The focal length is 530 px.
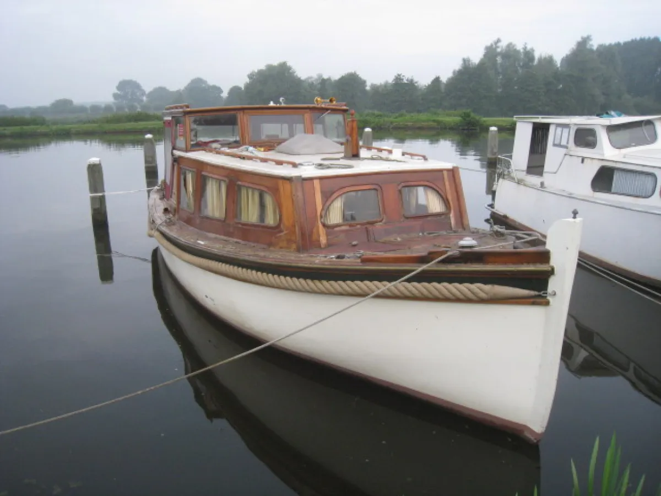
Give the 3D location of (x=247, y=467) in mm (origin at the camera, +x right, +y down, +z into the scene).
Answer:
(-815, 2152, 5195)

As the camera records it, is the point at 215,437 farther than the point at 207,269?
No

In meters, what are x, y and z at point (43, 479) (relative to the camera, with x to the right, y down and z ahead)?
(-2.72, 2.19, 5.01)

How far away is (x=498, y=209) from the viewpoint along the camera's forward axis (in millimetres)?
14953

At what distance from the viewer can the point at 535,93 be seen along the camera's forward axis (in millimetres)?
71625

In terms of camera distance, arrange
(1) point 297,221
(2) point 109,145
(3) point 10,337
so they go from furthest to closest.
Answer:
(2) point 109,145
(3) point 10,337
(1) point 297,221

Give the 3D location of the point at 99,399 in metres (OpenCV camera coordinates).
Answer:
(-2.79, 1.84, 6.39)

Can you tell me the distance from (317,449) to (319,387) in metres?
1.09

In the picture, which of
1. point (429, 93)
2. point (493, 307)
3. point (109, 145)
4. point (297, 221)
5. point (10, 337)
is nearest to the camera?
point (493, 307)

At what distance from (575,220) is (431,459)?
2648mm

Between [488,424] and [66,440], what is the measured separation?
4413 mm

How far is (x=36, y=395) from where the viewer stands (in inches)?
255

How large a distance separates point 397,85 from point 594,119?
71.9 m

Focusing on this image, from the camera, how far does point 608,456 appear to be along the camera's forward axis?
319 cm

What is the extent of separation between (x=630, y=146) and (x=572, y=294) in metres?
3.96

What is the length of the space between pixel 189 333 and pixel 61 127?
51221mm

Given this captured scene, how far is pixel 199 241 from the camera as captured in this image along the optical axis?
749cm

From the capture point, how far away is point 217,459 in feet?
17.3

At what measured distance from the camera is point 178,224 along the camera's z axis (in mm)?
8797

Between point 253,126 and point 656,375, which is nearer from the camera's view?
point 656,375

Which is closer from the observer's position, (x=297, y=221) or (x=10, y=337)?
(x=297, y=221)

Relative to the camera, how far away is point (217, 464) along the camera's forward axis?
5211mm

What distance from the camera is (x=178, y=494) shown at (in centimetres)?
483
